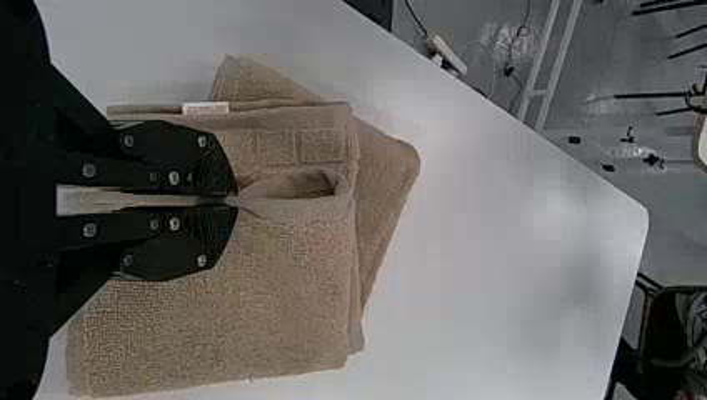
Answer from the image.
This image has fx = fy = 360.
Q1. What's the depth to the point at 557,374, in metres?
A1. I'd estimate 0.528 m.

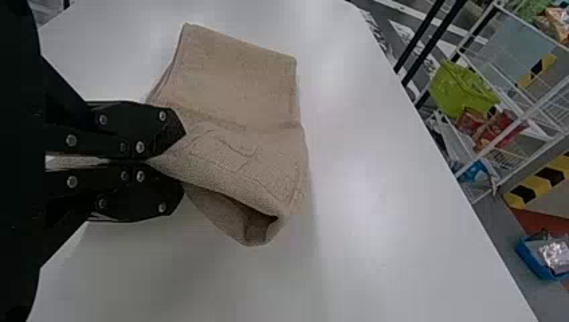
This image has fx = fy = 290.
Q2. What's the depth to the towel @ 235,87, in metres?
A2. I'd estimate 0.392 m.

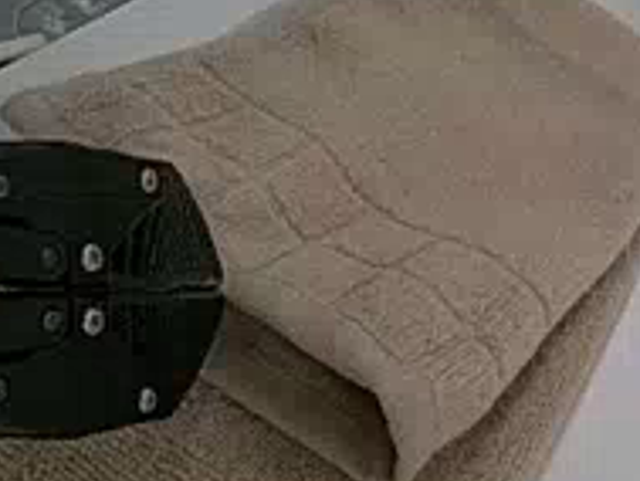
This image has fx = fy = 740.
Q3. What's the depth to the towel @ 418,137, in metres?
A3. I'd estimate 0.286 m.

